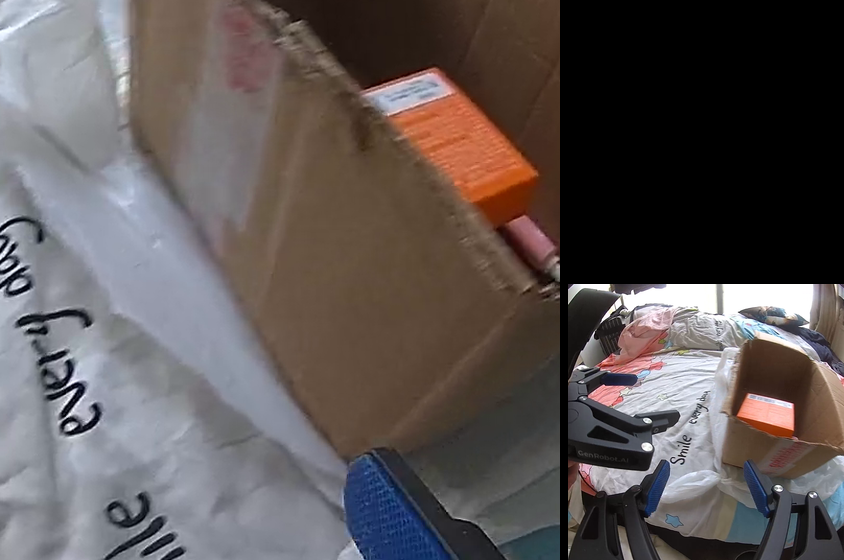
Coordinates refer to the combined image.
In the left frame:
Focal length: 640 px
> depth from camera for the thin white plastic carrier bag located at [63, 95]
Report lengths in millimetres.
roughly 317 mm
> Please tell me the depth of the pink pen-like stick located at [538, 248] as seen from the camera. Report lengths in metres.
roughly 0.316 m
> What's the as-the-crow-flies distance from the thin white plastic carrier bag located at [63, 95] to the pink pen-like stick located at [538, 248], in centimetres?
roughly 26.2 cm
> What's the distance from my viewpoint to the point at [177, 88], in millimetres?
roughly 252 mm
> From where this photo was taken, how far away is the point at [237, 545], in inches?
roughly 9.5 in
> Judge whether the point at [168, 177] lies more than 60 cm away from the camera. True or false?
false
